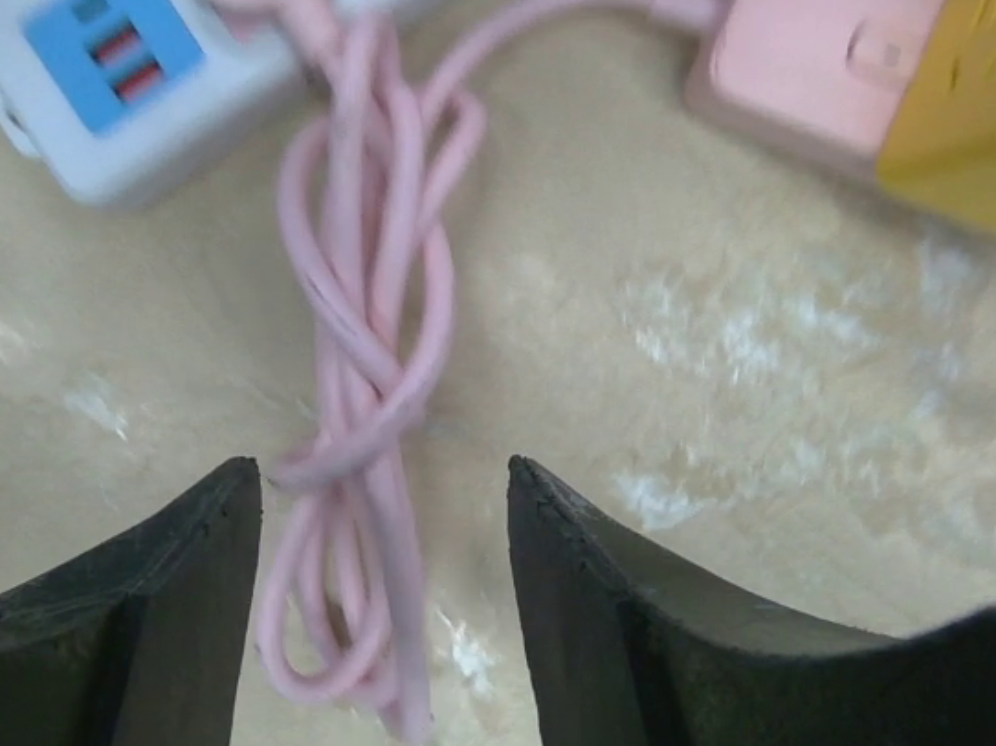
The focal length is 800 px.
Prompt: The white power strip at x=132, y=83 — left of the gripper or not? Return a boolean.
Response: true

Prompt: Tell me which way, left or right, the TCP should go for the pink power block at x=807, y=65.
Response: right

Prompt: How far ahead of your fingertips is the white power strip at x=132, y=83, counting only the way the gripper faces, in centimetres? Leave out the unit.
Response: 9.4

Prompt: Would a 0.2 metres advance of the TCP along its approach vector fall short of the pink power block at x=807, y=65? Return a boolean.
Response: false

